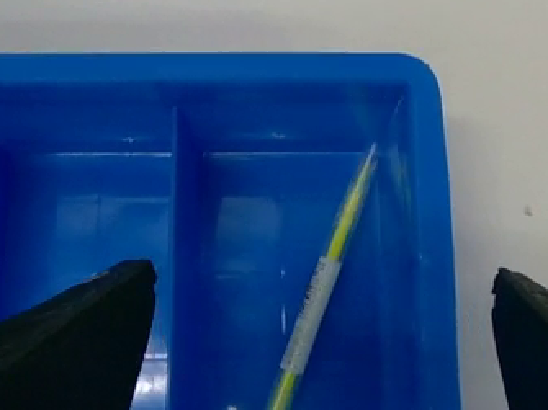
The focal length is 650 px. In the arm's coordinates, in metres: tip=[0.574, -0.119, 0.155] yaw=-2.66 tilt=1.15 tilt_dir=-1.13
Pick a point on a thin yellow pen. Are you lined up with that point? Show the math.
Thin yellow pen: pixel (318, 294)
Going straight down, the gripper lands at: (304, 327)
Gap right in the picture ≈ 0.006 m
Gap up in the picture ≈ 0.013 m
Picture right, in the arm's axes = (cos(yaw), sin(yaw)) = (cos(-2.66), sin(-2.66)) = (-0.886, -0.463)
Picture up, in the arm's axes = (-sin(yaw), cos(yaw)) = (0.463, -0.886)
Move = gap right × picture right + gap up × picture up = 0.006 × (-0.886, -0.463) + 0.013 × (0.463, -0.886) = (0.001, -0.014) m
New position = tip + move = (0.574, -0.119) + (0.001, -0.014) = (0.575, -0.133) m
Distance to move = √(0.001² + (-0.014)²) = 0.014 m
Lined up (within 0.02 m)? 0.014 < 0.02, so yes
